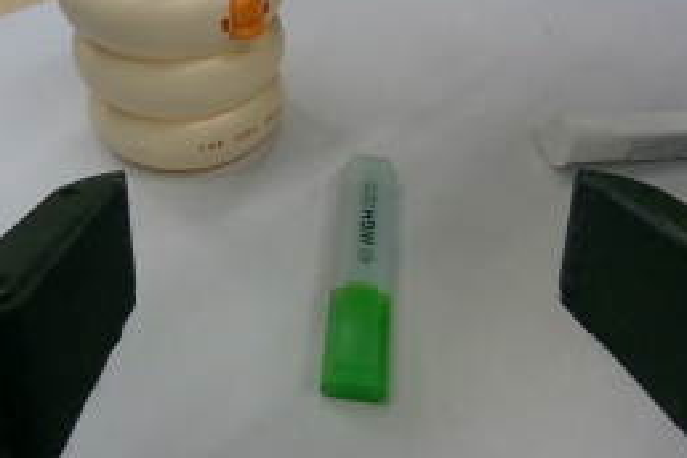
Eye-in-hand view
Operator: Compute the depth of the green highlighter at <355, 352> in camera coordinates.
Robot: Maybe 8.2 in.
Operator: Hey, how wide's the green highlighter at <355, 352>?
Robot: The green highlighter at <355, 352>: about 0.8 in.
